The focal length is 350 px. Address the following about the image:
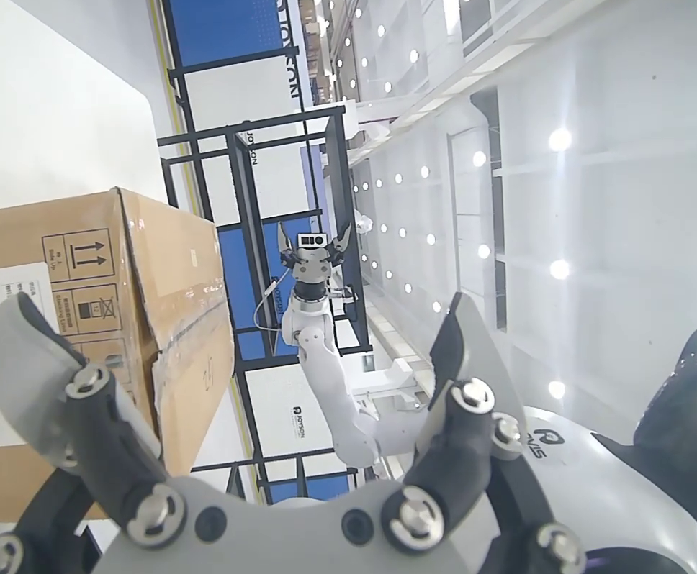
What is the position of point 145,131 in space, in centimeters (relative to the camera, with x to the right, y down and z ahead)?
(-41.7, -32.6, 64.6)

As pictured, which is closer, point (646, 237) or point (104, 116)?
point (104, 116)

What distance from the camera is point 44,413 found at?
0.206 ft

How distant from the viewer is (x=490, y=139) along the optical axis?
5.55 m

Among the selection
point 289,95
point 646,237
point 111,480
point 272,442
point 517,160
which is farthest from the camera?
point 517,160

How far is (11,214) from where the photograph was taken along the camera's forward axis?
19.2 centimetres

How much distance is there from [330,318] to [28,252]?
53.7cm

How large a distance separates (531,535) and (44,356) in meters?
0.11

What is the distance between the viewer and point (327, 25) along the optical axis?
5110 millimetres

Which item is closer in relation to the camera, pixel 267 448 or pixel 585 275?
pixel 267 448

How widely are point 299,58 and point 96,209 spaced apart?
11.219ft

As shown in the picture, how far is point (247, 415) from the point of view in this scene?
340.6 centimetres

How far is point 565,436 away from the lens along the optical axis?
1.637 feet

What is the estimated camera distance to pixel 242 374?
131.59 inches

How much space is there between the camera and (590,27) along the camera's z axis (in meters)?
4.23

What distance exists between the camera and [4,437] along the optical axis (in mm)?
203

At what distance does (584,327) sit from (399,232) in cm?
321.1

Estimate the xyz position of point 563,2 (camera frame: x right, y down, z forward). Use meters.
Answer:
(2.339, -3.069, 3.849)

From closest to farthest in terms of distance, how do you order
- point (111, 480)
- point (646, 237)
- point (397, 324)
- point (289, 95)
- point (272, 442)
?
point (111, 480)
point (289, 95)
point (272, 442)
point (646, 237)
point (397, 324)

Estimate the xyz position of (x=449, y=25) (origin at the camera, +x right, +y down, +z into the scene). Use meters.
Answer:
(1.385, -3.548, 4.772)

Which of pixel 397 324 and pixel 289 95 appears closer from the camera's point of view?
pixel 289 95

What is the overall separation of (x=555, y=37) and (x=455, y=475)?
6126 mm

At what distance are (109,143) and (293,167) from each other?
9.093 feet
